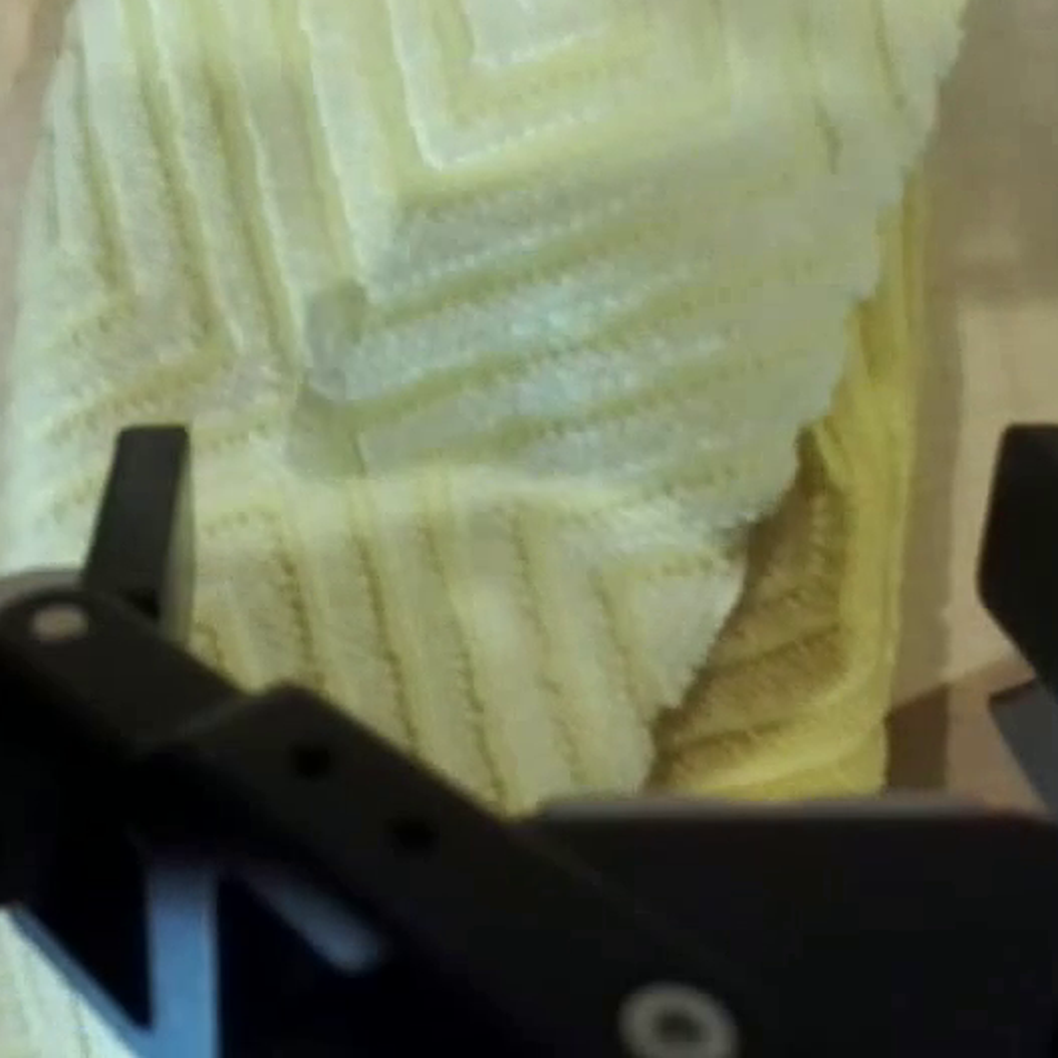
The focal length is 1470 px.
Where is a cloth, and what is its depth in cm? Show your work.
Position in the image: (514, 27)
Edges: (57, 57), (849, 368)
Size in the image = √((849 - 57)² + (368 - 57)²) = 851 px
Physical size ≈ 10.7 cm
Depth = focal length · physical size / size in the image = 1470 · 10.7 / 851 = 18.5 cm
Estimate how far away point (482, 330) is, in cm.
17.5
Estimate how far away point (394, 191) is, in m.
0.177
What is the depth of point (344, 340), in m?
0.179
